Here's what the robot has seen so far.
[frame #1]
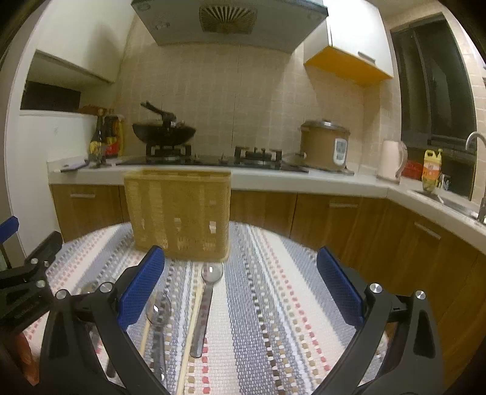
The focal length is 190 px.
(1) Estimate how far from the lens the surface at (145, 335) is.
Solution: Approx. 5.9 inches
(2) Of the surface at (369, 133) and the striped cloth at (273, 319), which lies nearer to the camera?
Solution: The striped cloth at (273, 319)
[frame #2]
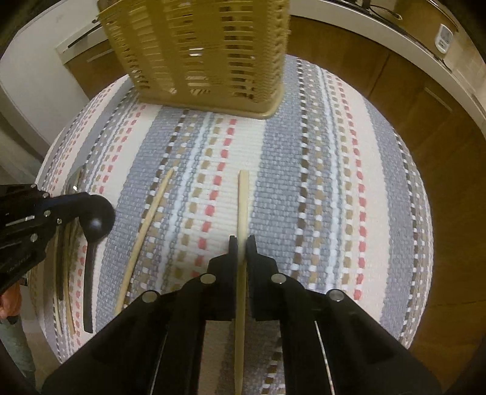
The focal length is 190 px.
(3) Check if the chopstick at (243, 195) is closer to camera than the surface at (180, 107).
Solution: Yes
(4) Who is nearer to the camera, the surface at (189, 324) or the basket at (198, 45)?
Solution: The surface at (189, 324)
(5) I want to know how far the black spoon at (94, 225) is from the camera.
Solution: Approx. 4.9 inches
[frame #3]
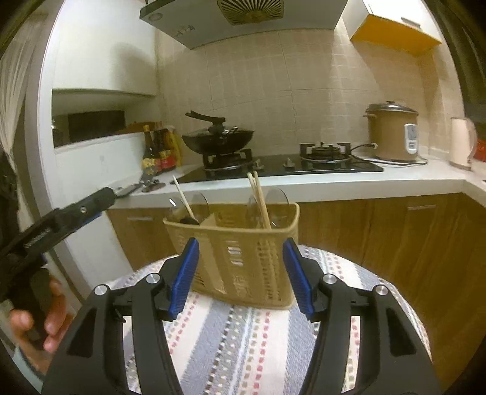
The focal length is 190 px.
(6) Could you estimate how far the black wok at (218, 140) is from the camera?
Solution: Approx. 25.5 inches
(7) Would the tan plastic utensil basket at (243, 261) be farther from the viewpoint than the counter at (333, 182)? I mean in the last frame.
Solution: No
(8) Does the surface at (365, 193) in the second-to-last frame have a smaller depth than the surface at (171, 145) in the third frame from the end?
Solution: Yes
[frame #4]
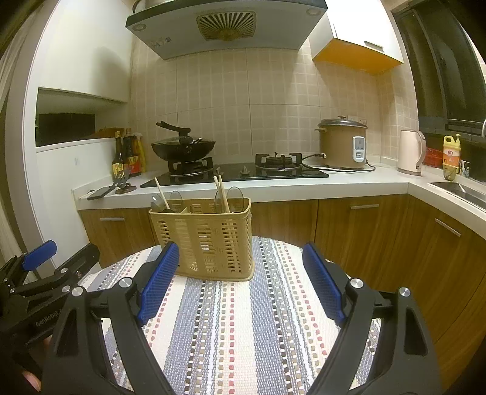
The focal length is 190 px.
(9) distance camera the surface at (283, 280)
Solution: Approx. 12.6 inches
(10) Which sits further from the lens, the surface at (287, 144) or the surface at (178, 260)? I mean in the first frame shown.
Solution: The surface at (287, 144)
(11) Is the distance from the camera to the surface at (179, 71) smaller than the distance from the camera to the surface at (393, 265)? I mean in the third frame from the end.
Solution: No
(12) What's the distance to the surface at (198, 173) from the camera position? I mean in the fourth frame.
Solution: Approx. 31.1 inches
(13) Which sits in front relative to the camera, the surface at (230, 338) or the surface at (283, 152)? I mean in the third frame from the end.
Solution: The surface at (230, 338)
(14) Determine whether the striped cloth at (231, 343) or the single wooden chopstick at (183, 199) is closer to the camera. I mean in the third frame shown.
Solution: The striped cloth
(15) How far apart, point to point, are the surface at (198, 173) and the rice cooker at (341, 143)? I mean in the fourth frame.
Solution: Approx. 26.4 inches
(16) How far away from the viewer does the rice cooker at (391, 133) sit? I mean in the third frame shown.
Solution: Approx. 21.0 inches
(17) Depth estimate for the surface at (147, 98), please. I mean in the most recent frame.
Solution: Approx. 38.8 inches
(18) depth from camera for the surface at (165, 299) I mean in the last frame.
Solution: Approx. 11.4 inches
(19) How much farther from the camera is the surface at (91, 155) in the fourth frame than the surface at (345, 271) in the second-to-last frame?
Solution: 16.3 inches
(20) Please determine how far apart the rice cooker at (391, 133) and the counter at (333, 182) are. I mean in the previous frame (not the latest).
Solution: Approx. 17.5 inches
